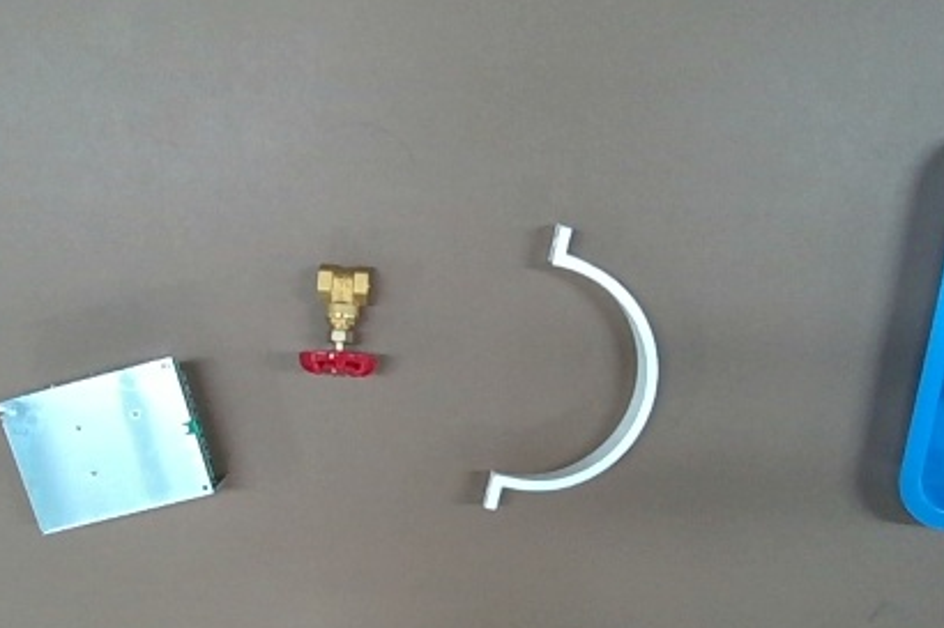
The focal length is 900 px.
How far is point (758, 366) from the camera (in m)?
0.61
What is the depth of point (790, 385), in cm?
61.3
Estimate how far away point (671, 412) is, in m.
0.62
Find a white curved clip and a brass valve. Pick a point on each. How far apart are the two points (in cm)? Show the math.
White curved clip: at (645, 387), depth ≈ 59.5 cm
Brass valve: at (344, 288), depth ≈ 59.2 cm
Offset across the image ≈ 21.1 cm
Depth offset = 59.5 − 59.2 = 0.3 cm
Total distance = √(offset across the image² + depth offset²) = √(21.1² + 0.3²) = 21.1 cm
